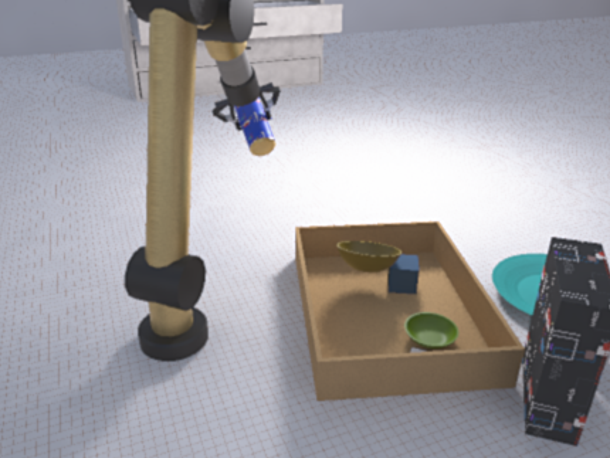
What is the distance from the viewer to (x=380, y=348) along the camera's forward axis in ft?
2.969

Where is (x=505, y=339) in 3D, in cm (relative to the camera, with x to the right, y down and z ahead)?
(30.5, 16.8, 84.2)

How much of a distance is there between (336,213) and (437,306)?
0.413 metres

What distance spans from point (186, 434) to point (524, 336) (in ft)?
1.870

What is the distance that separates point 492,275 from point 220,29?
2.181ft

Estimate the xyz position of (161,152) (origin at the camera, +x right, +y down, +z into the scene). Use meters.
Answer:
(-0.204, -0.109, 0.783)

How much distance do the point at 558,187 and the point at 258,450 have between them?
112.1 cm

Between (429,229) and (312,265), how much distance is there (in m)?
0.253

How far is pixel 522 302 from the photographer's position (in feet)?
3.307

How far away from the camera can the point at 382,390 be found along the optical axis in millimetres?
809

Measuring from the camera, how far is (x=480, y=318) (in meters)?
0.937

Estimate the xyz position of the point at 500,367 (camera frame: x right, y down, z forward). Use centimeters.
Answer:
(28.5, 20.3, 81.0)

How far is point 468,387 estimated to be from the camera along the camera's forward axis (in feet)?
2.700

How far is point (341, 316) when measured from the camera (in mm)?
977

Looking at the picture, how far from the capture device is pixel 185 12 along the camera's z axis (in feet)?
2.386

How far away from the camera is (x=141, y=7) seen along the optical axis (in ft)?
2.441

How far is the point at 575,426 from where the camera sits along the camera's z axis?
72.4cm
